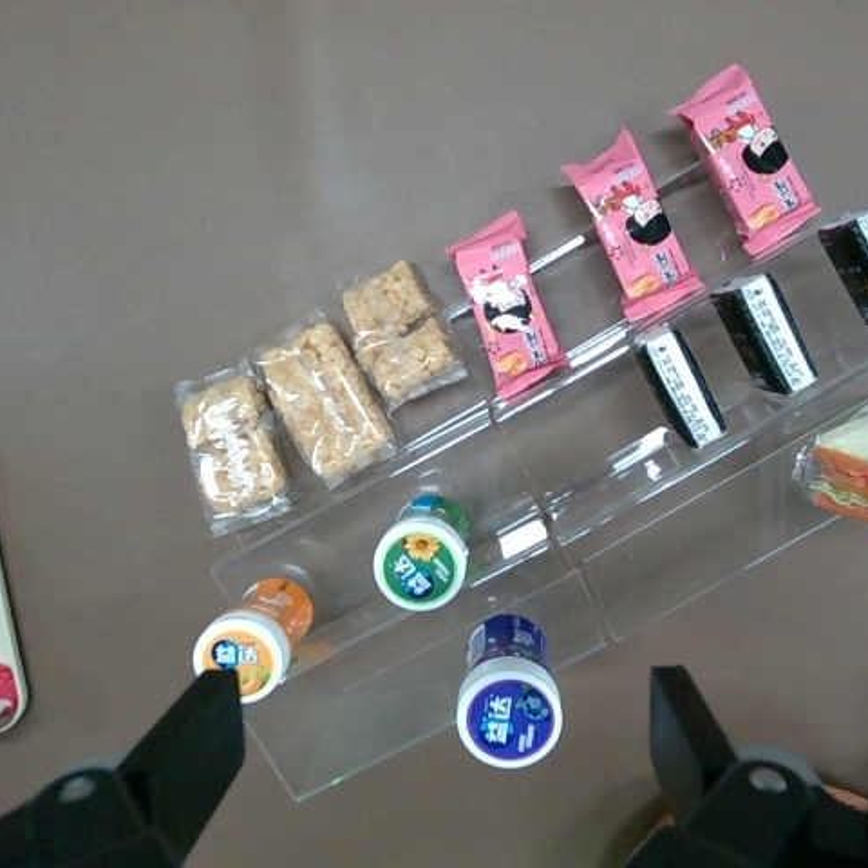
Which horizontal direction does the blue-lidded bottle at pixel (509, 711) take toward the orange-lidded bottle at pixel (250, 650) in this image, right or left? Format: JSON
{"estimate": "left"}
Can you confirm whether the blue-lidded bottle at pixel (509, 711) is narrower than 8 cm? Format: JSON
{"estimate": true}
